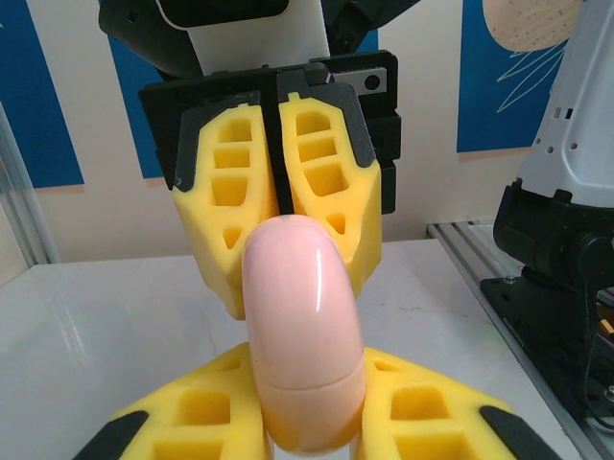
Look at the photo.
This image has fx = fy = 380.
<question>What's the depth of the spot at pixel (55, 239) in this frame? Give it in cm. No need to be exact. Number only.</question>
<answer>72</answer>
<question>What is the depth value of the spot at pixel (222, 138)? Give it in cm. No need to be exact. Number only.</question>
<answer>12</answer>
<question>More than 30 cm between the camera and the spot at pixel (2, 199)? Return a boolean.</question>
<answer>True</answer>
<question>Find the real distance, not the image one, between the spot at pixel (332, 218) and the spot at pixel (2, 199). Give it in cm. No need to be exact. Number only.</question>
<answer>79</answer>
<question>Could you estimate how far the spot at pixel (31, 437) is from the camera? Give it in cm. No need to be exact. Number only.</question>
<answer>32</answer>
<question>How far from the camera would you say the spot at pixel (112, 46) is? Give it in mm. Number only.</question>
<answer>598</answer>
